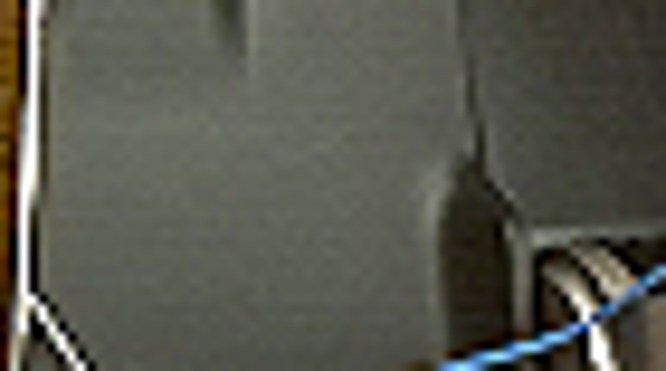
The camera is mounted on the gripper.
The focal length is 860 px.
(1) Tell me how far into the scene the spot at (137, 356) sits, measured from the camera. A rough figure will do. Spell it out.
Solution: fifteen inches
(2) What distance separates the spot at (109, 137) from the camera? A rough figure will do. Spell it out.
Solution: sixteen inches
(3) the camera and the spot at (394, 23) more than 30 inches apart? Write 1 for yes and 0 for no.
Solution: 0
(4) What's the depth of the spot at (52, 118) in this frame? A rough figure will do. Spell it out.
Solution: sixteen inches
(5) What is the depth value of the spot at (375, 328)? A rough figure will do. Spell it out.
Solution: sixteen inches
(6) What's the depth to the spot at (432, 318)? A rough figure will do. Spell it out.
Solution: sixteen inches
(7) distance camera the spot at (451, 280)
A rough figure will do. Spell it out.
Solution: sixteen inches
